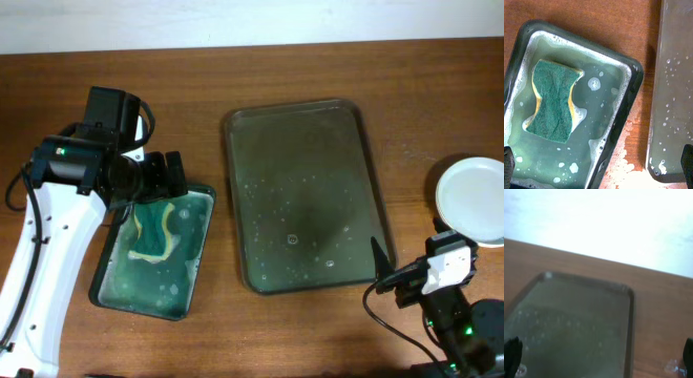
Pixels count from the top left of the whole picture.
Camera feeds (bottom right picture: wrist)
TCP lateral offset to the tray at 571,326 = Left 7.0 centimeters
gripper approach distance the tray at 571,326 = 23.9 centimeters
